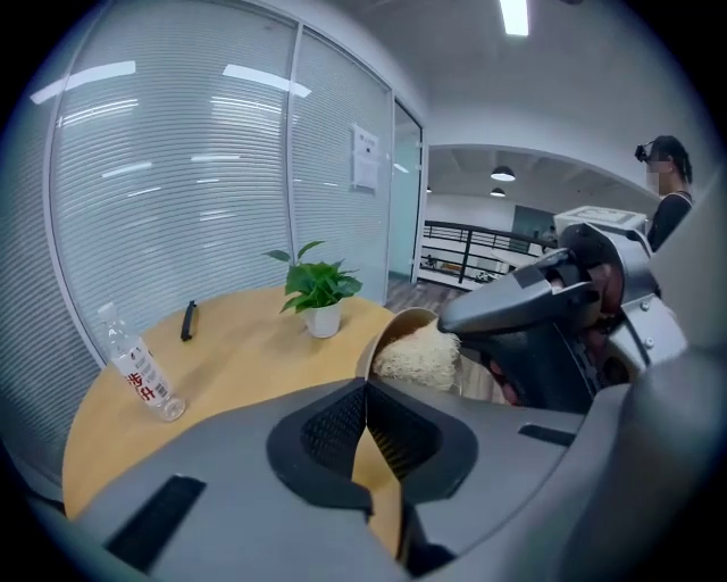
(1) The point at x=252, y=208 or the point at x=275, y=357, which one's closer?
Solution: Looks like the point at x=275, y=357.
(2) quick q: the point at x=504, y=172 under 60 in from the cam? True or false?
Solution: false
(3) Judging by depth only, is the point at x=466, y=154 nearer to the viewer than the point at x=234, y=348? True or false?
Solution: false
